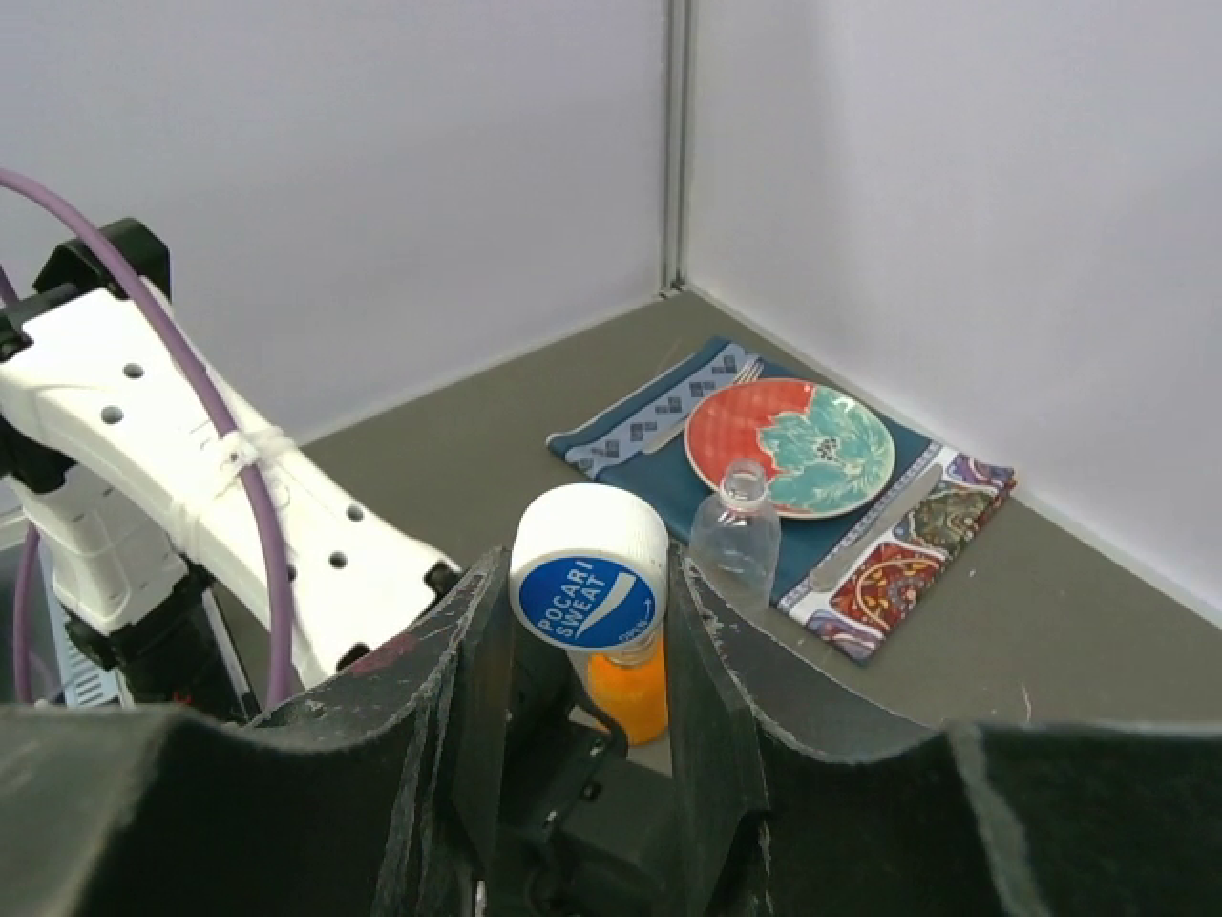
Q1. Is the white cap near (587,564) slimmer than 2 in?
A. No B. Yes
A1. B

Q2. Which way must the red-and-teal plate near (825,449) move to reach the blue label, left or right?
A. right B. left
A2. B

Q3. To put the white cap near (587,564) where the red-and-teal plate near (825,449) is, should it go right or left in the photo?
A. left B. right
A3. B

